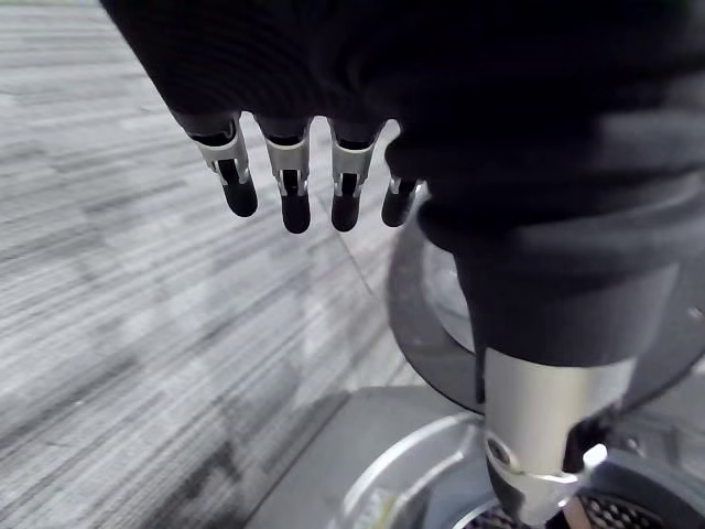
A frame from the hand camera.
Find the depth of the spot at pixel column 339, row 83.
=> ~6.3 centimeters
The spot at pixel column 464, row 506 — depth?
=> ~36.4 centimeters
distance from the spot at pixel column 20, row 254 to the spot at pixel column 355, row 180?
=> ~53.9 centimeters
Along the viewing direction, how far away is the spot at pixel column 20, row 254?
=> ~44.1 centimeters
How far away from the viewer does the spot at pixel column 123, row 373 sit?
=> ~47.7 centimeters
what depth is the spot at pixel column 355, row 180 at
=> ~14.8 centimeters
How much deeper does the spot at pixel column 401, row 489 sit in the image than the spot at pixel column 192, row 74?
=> ~32.9 centimeters
